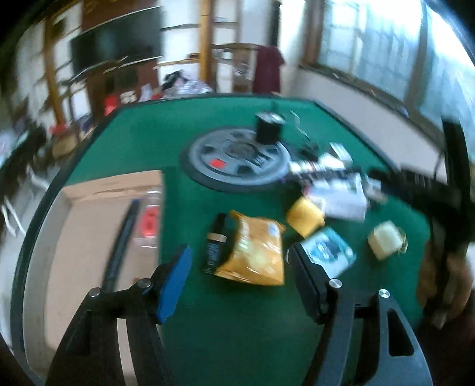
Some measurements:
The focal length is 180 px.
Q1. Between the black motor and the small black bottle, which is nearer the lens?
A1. The small black bottle

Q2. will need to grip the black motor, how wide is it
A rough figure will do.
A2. 5 cm

